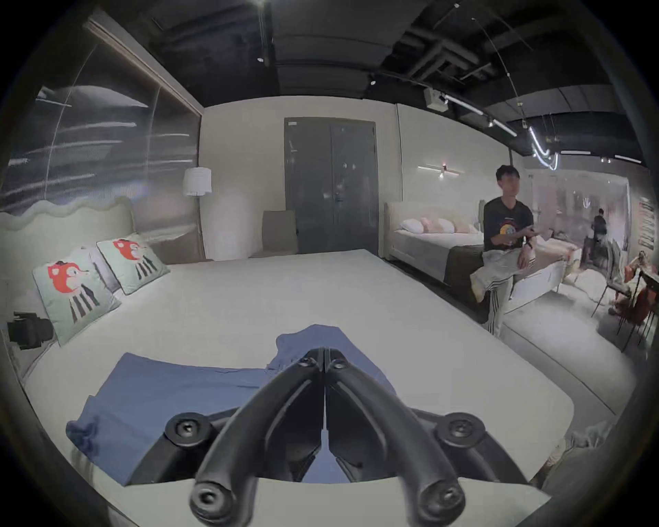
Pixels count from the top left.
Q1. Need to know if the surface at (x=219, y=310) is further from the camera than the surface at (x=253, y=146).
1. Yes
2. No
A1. 2

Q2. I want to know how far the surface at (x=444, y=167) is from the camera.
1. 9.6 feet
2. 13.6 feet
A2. 1

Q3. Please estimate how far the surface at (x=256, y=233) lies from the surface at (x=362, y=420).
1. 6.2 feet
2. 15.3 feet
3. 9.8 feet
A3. 3

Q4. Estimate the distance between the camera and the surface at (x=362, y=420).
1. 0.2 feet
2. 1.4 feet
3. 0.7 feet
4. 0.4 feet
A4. 1

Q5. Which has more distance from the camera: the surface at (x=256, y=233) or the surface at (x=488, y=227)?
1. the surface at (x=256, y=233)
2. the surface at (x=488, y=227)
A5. 1

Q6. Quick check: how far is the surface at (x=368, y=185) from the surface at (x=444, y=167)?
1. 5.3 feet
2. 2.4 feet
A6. 1

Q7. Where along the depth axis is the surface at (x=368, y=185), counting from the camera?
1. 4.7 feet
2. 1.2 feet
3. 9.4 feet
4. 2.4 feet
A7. 3

